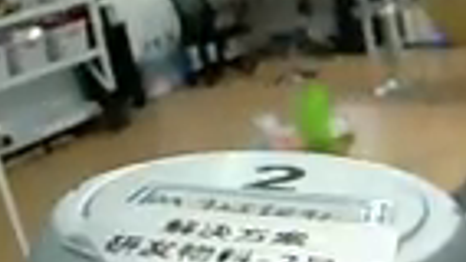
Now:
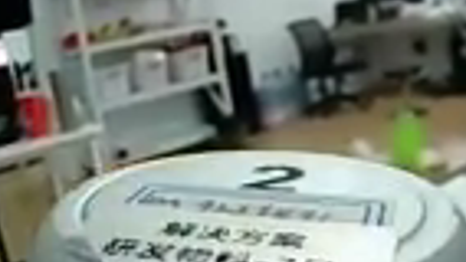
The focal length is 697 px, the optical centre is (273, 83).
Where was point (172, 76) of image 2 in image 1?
[51, 54]
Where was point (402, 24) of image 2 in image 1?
out of view
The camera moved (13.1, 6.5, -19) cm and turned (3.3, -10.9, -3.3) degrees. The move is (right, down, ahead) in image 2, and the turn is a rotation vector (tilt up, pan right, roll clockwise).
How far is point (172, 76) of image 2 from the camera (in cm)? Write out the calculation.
Match in image 1: (51, 54)
Lens distortion: too large to triangulate
Depth by eye ≈ 530.7 cm
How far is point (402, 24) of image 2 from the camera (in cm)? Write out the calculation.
Match in image 1: out of view, so can't triangulate
Depth by eye ≈ 565.4 cm
